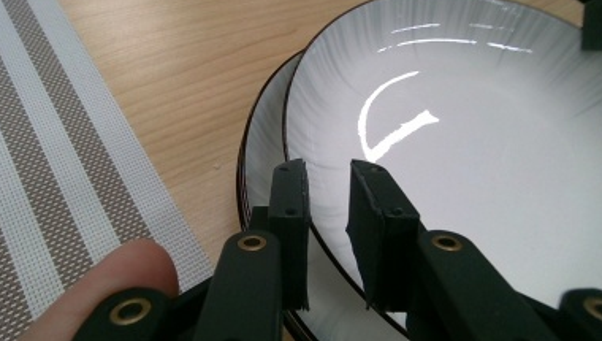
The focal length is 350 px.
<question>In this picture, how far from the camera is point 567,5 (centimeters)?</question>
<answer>36 centimeters</answer>
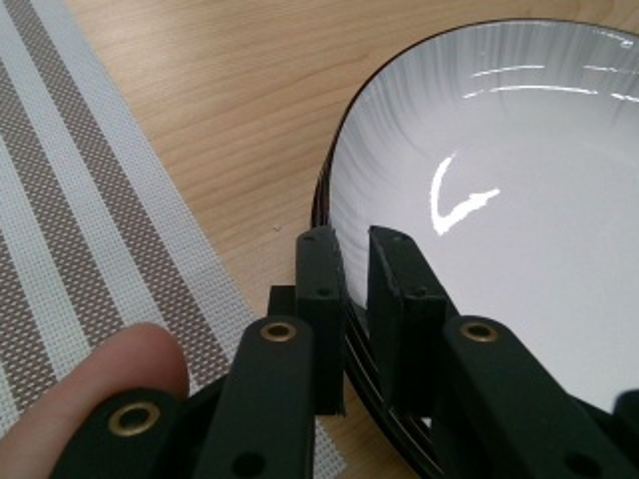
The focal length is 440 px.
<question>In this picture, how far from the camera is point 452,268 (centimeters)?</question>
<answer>15 centimeters</answer>
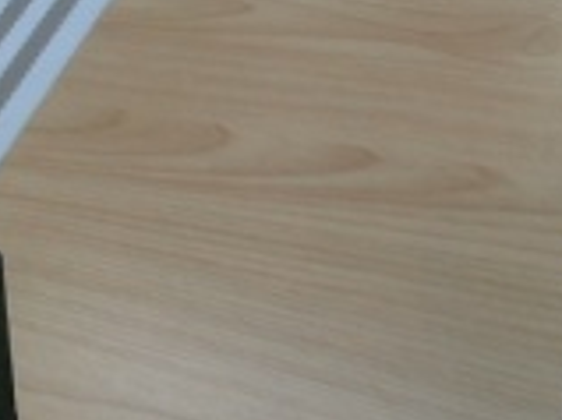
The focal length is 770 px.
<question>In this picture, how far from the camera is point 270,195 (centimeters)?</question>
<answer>24 centimeters</answer>
